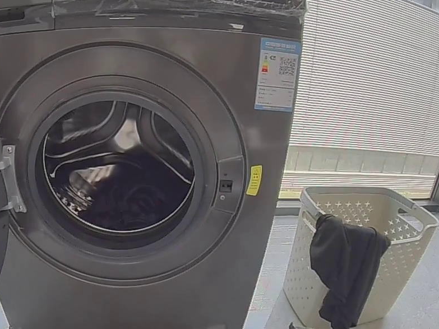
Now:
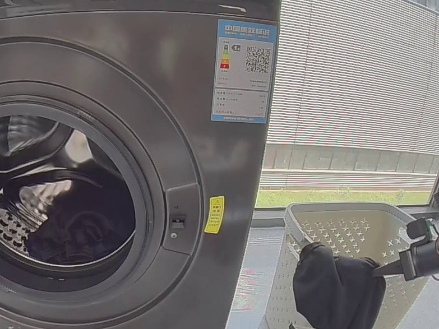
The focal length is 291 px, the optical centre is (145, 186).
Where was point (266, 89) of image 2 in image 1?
[292, 88]
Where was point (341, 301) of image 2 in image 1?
[348, 258]
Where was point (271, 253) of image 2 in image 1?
[287, 235]
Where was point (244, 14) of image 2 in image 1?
[278, 34]
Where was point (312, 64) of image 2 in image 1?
[322, 67]
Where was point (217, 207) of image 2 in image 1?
[257, 174]
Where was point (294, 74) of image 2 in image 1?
[304, 79]
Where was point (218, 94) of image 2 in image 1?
[259, 90]
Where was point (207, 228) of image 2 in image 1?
[248, 191]
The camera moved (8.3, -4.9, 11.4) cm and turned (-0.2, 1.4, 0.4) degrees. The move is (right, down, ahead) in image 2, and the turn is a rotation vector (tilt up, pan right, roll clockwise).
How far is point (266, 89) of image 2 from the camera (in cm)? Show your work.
Same point in image 1: (292, 88)
Lens distortion: too large to triangulate
Depth by eye ~ 30.0 cm
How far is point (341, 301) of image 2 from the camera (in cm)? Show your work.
Same point in image 1: (348, 258)
Lens distortion: too large to triangulate
Depth by eye ~ 44.1 cm
